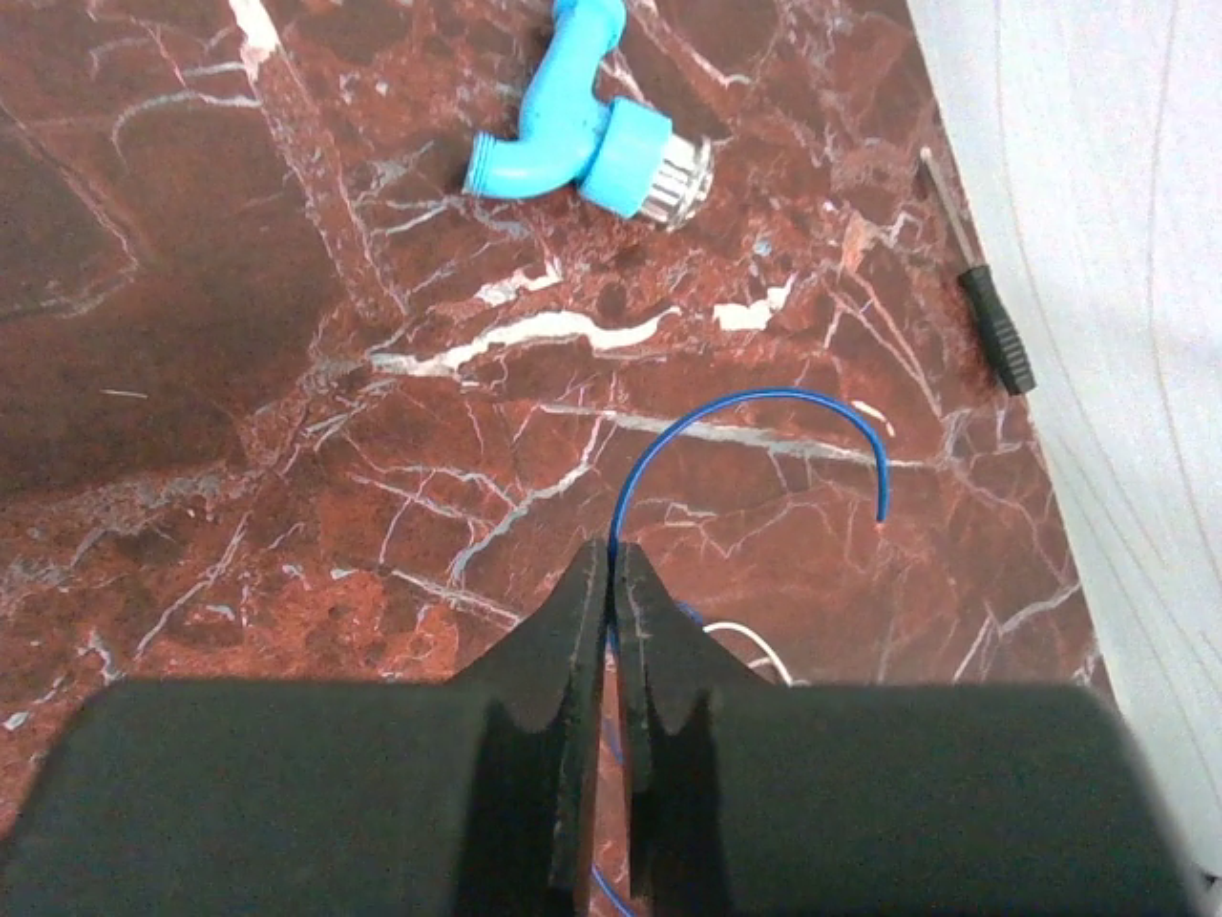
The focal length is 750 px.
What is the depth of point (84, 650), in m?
0.18
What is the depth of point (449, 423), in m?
0.24
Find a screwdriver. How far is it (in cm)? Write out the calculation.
Location: (999, 335)
Endpoints: (928, 148), (1020, 394)
Span in pixels = √((1020 − 928)² + (394 − 148)²) = 263 px
Actual span ≈ 14.5 cm
Depth = focal length × actual span / span in pixels = 750 × 14.5 / 263 = 41.3 cm
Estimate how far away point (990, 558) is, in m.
0.39
